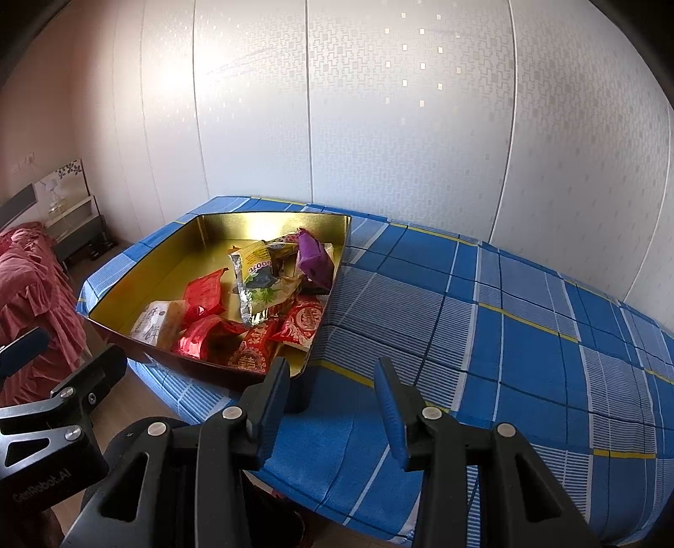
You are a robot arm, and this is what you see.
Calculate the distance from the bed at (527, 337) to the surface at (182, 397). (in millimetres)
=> 369 millimetres
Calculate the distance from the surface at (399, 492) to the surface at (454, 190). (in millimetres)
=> 462 millimetres
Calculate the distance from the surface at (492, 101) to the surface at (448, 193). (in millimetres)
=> 202 millimetres
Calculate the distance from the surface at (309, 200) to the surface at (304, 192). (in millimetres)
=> 21 millimetres
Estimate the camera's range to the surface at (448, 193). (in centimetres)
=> 42.0 centimetres
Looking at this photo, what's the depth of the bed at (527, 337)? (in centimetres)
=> 23.6 centimetres
